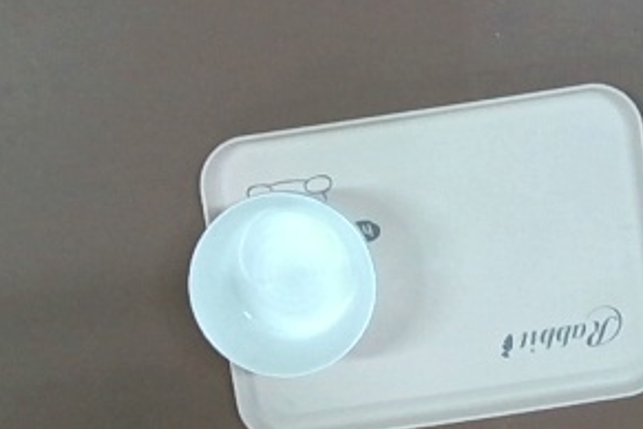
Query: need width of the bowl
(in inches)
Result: Probably around 4.7 inches.
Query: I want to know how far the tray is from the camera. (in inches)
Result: Depth: 23.5 inches.
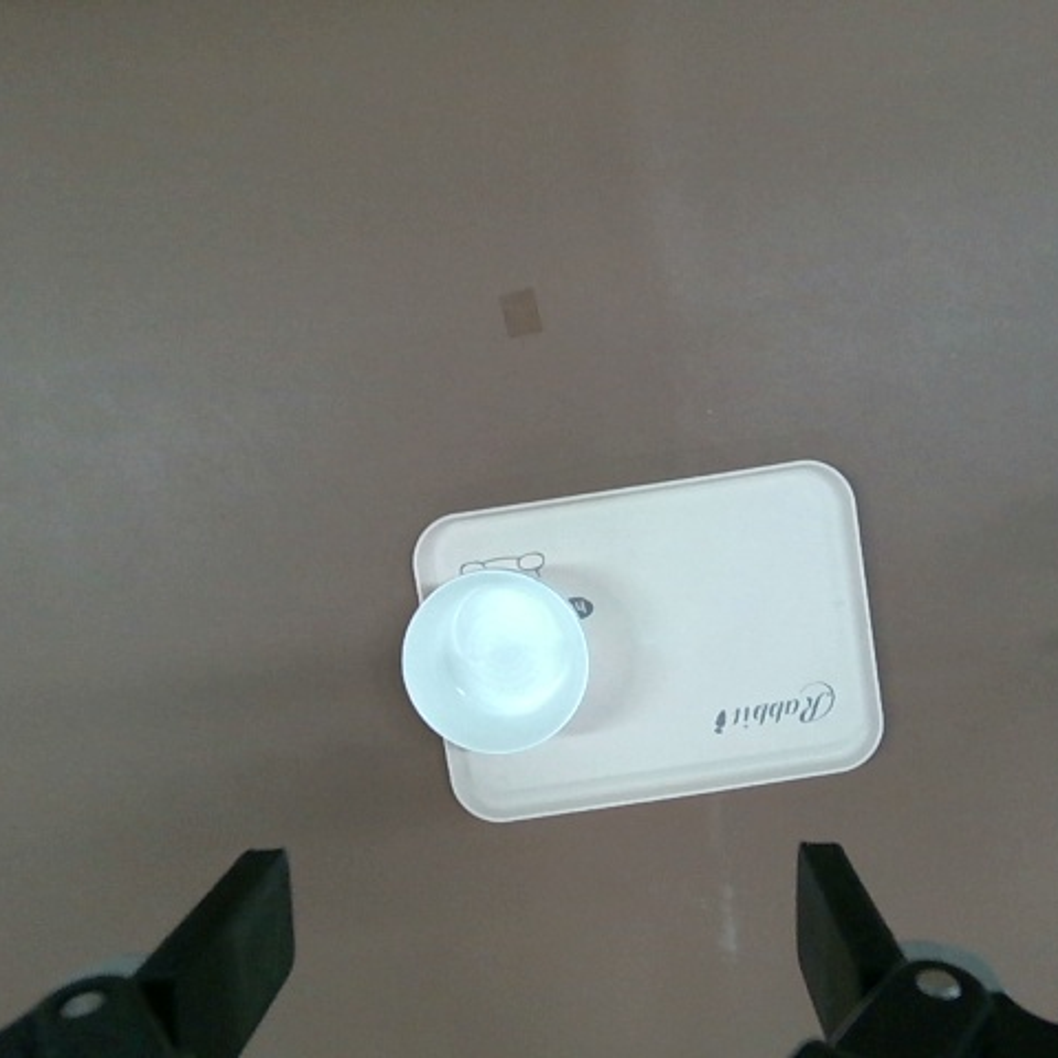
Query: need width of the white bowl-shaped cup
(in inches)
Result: Probably around 4.7 inches.
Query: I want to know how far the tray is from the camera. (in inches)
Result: Depth: 23.4 inches.
